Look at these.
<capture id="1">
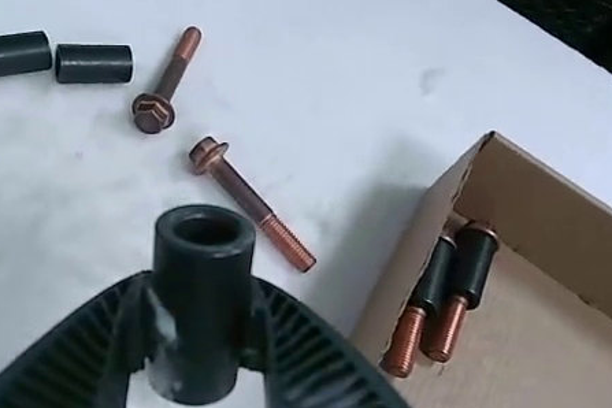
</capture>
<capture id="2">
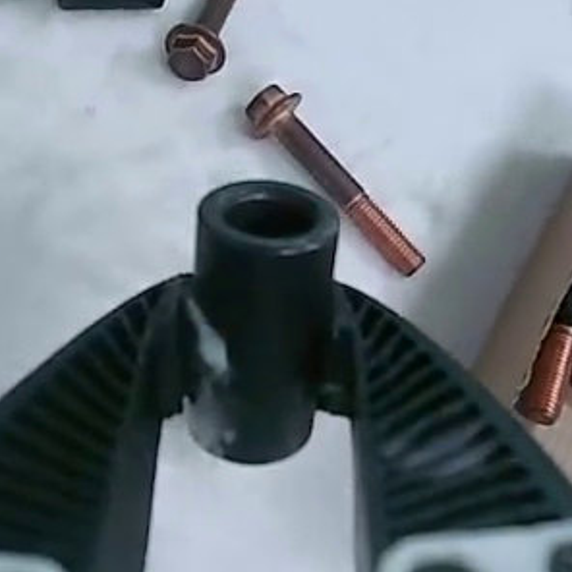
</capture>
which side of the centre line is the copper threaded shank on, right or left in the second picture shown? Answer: right
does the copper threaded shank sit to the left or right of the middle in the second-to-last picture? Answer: right
